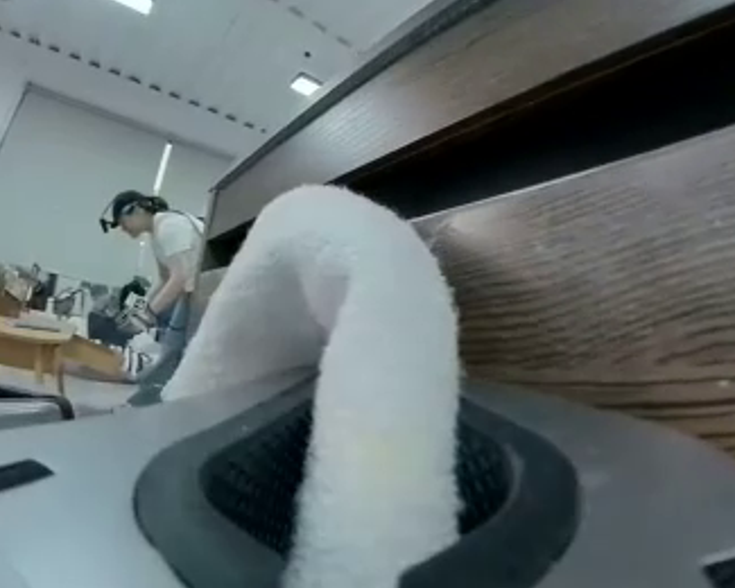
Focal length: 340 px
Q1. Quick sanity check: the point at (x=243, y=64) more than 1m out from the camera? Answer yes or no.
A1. yes

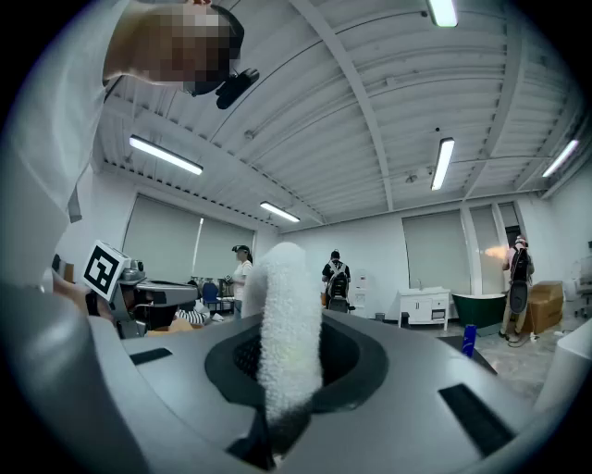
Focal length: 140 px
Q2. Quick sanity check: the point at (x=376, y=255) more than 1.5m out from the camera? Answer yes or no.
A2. yes

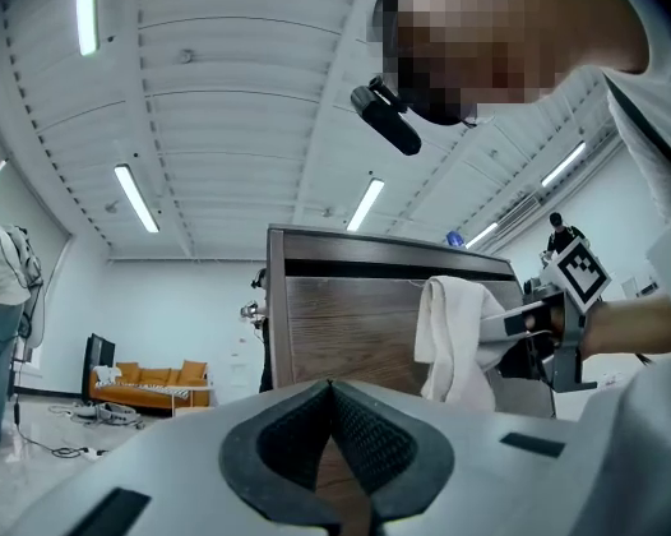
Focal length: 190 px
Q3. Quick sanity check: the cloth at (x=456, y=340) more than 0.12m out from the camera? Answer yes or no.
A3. yes

